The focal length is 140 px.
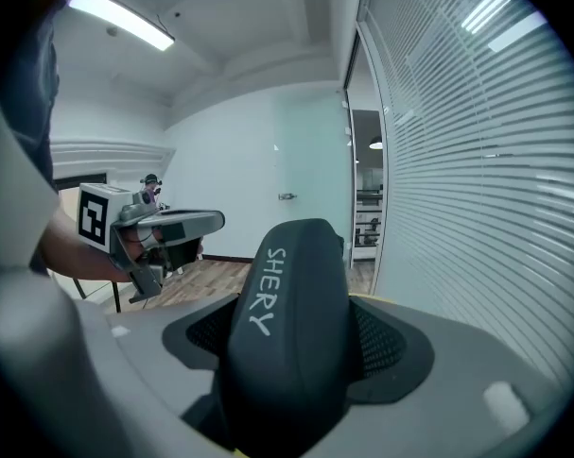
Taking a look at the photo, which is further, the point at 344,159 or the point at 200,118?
the point at 200,118

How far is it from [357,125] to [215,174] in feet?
7.059

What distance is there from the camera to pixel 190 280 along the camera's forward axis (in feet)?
5.939

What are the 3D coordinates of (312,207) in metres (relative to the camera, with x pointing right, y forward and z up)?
(0.319, 1.759, 0.273)

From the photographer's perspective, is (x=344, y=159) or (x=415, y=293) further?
(x=344, y=159)

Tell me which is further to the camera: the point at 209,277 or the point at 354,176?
the point at 209,277

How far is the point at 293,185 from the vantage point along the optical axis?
5.698 feet

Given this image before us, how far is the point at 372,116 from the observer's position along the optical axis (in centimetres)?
146.5

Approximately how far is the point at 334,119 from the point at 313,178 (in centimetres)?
77.4

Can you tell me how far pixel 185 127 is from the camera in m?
1.847

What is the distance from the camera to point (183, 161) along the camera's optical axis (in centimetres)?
202.0

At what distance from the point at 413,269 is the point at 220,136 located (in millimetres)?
2512

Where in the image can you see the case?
(288,317)

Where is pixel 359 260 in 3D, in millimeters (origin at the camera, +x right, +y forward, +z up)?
(1036, 1877, -449)

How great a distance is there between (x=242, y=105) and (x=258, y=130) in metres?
0.508

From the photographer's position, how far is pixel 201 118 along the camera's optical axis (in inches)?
68.89

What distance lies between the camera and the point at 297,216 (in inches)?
72.39

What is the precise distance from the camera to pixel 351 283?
5.076 ft
